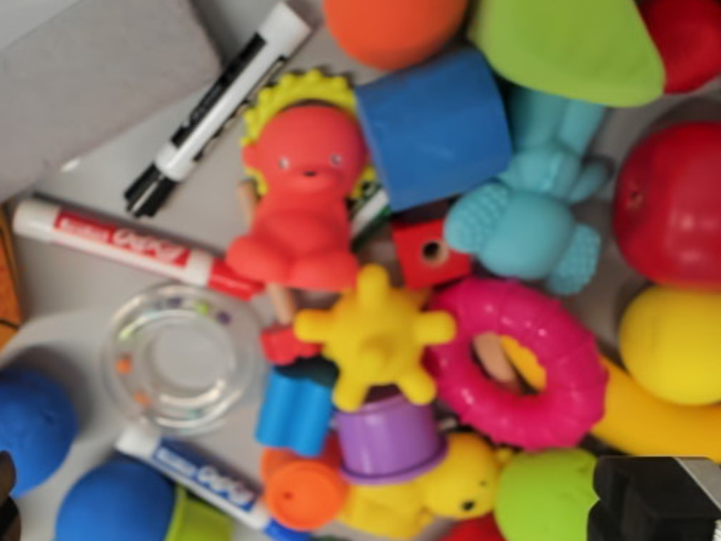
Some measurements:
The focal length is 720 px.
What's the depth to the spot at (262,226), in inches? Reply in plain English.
Its depth is about 12.8 inches.
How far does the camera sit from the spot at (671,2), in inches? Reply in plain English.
I'd estimate 12.4 inches.
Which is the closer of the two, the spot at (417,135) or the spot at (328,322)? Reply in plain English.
The spot at (417,135), by the look of it.
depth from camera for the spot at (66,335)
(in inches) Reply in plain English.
15.0 inches from the camera.
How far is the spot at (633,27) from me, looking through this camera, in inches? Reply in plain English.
I'd say 10.7 inches.
